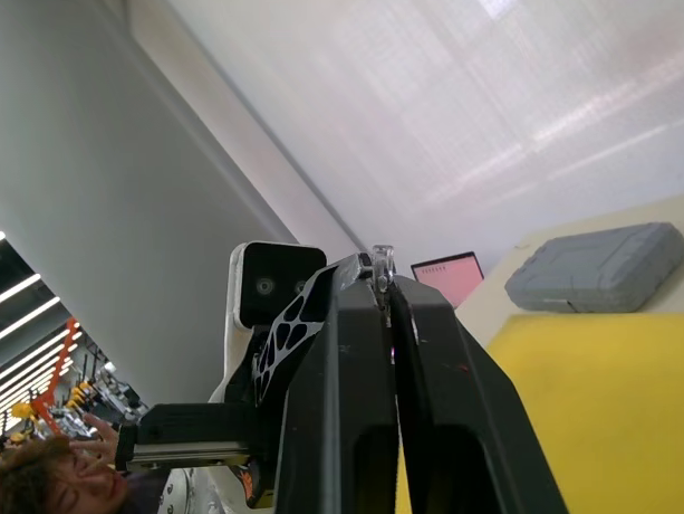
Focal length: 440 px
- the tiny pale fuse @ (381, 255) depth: 10.3 cm
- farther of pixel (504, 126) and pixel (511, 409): Pixel (504, 126)
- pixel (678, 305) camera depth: 43.6 cm
